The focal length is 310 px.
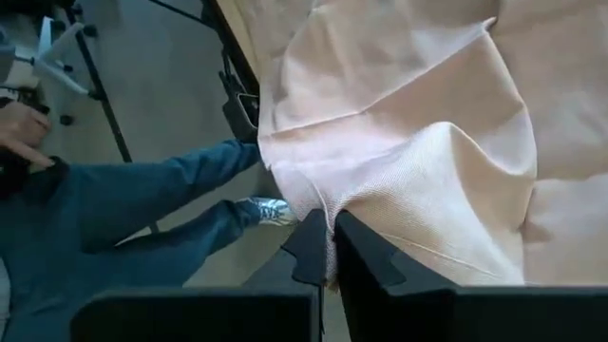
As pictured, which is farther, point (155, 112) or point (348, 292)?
point (155, 112)

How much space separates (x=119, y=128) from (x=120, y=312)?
2.204m

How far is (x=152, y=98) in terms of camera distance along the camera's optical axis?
1.773 m

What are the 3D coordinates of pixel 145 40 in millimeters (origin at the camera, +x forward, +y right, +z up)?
(1792, -931, 772)

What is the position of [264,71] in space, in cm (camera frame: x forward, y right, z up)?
(35.3, -4.6, 11.5)

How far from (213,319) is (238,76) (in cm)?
36.5

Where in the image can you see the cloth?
(428, 162)

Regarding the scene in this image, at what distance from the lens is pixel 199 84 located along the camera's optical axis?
63.26 inches

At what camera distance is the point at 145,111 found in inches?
70.92

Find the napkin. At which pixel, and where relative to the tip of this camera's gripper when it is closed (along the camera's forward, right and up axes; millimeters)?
(327, 218), offset (-10, -3, 4)

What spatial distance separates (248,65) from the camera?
14.28 inches

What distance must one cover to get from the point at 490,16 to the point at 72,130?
8.366 ft

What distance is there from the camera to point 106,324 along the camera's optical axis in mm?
34

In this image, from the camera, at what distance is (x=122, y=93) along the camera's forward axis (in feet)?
6.230

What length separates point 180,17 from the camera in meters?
1.663

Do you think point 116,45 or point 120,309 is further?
point 116,45

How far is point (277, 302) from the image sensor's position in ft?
0.113

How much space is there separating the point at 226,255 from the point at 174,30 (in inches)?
48.93

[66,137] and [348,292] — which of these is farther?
[66,137]
